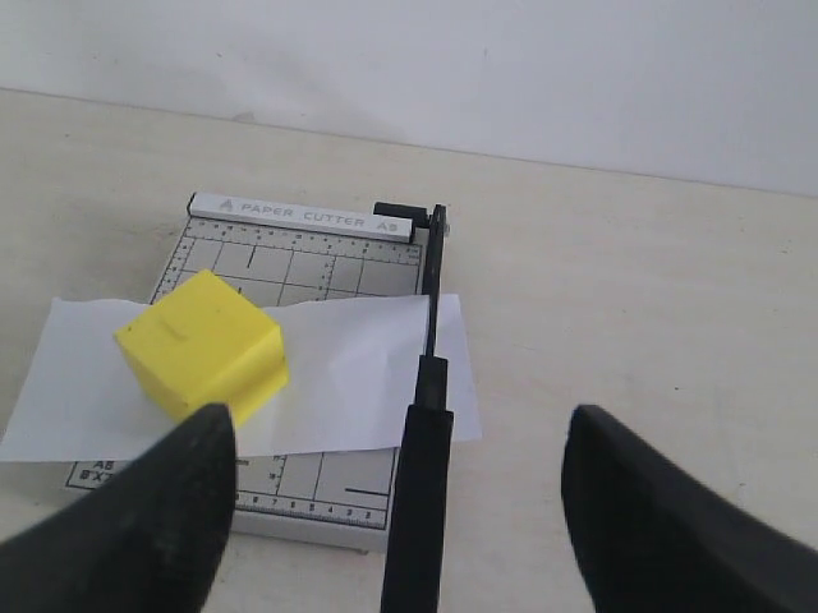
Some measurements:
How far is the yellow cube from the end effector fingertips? 23.1 centimetres
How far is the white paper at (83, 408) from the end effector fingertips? 30.9 centimetres
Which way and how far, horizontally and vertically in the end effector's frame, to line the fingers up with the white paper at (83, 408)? 18.1 centimetres to the left, then 12.3 centimetres down
